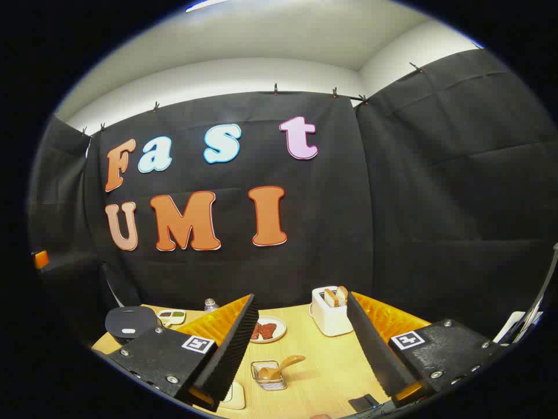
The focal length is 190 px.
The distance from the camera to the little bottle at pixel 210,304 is 23.5in.
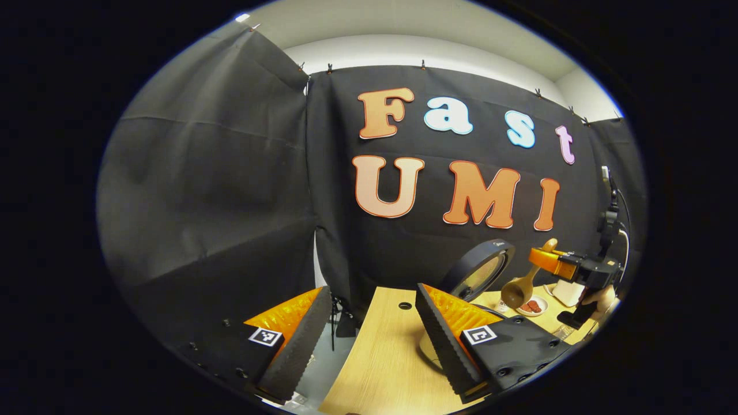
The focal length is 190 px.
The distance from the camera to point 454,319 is 3.4in.
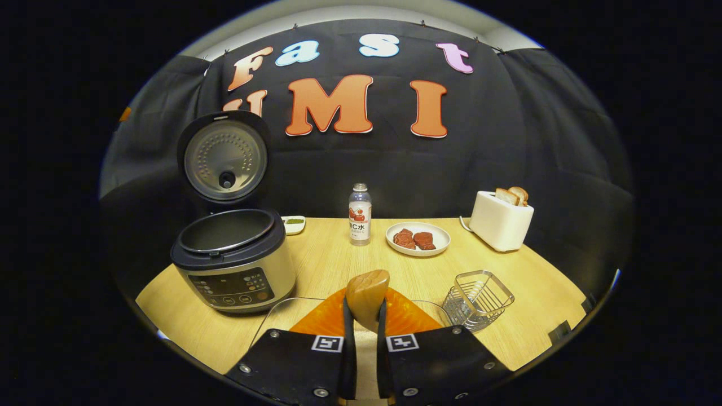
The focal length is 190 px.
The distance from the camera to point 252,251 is 8.4in.
